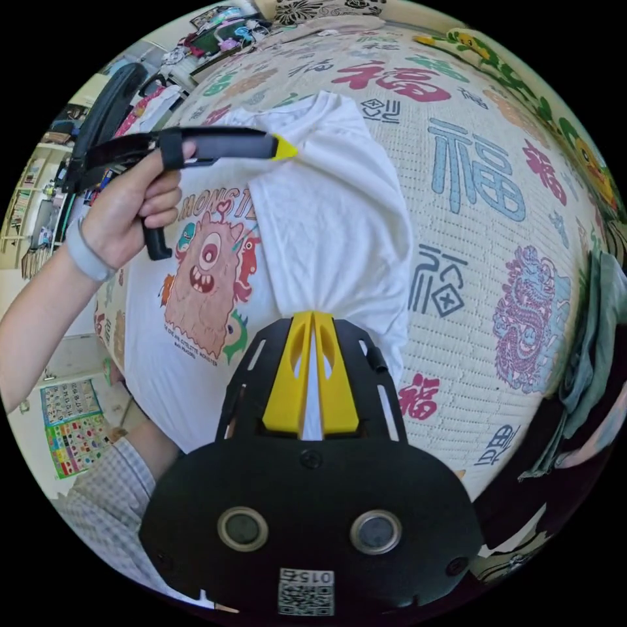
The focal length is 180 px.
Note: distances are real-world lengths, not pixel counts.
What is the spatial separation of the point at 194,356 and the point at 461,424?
1.085 feet

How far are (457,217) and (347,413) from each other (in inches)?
7.57

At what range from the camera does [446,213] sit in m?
0.131

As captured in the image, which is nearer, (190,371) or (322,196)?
(322,196)

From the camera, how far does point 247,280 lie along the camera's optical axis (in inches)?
7.33

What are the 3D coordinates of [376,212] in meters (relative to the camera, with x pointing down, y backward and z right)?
(-0.096, -0.148, 0.059)

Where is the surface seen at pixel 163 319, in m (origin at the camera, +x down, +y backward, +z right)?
(0.004, -0.235, -0.235)

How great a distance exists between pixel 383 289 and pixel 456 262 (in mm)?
75

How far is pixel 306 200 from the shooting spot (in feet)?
0.539

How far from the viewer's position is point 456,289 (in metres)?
0.134

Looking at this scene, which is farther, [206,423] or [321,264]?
[206,423]

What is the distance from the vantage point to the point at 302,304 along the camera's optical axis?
171mm

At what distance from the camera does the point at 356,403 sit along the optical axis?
65mm

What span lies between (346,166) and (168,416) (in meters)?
0.473

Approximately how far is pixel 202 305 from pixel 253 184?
0.526ft

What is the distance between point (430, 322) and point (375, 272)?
6.6cm

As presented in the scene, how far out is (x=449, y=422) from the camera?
0.454 feet

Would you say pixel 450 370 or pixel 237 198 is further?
pixel 237 198

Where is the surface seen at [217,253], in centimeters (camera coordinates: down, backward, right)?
(-7.6, -19.7, -11.4)

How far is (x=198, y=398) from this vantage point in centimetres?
22.1

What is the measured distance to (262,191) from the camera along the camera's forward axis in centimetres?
17.6
